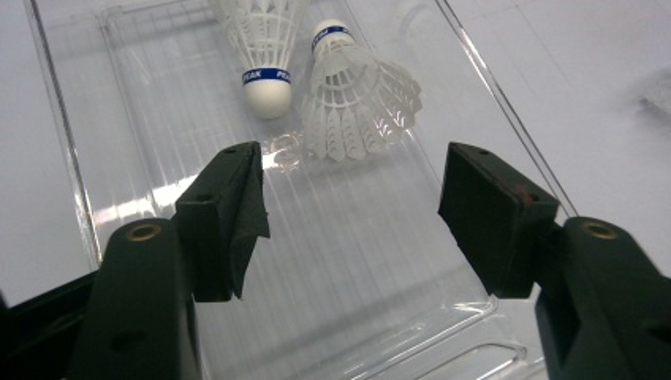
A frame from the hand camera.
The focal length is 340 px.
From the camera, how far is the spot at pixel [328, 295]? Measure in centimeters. 17.7
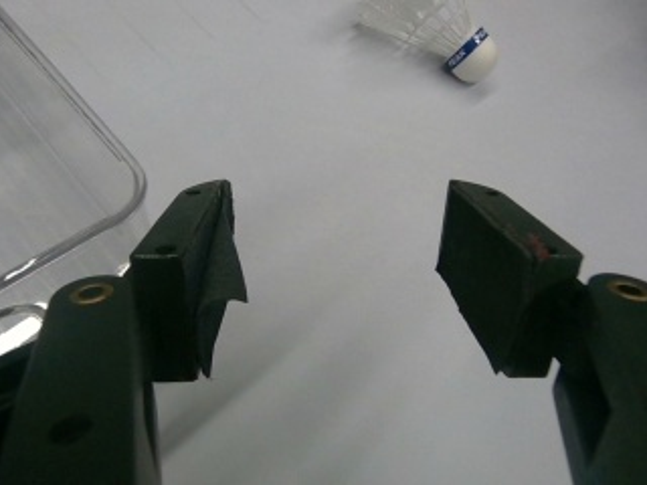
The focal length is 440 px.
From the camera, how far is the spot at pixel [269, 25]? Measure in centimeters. 24.1
